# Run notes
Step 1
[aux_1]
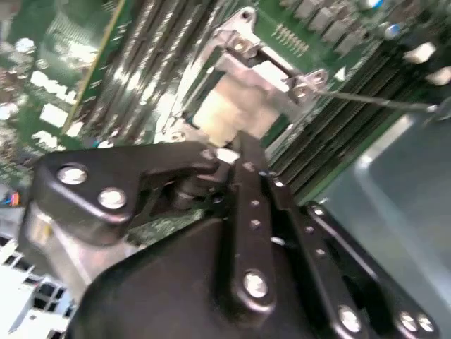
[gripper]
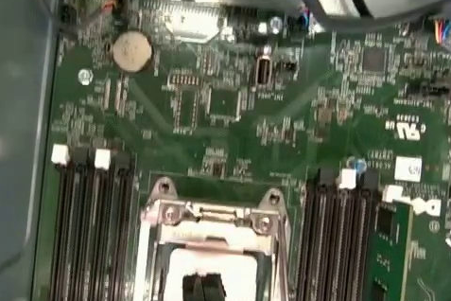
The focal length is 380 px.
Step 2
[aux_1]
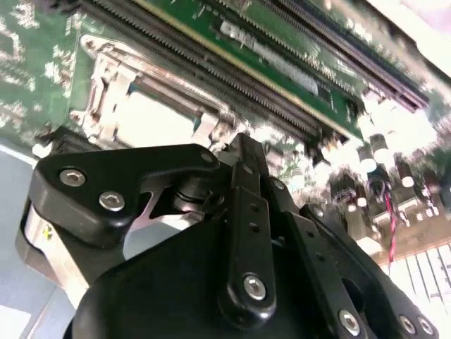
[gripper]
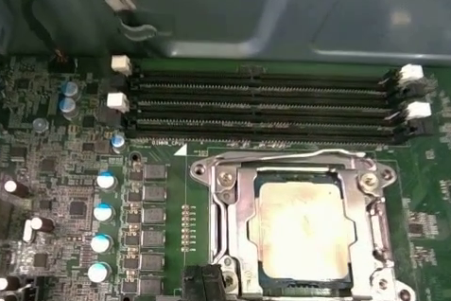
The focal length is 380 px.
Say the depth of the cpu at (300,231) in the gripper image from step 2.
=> 0.17 m.
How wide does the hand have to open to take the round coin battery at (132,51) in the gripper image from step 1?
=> 0.02 m.
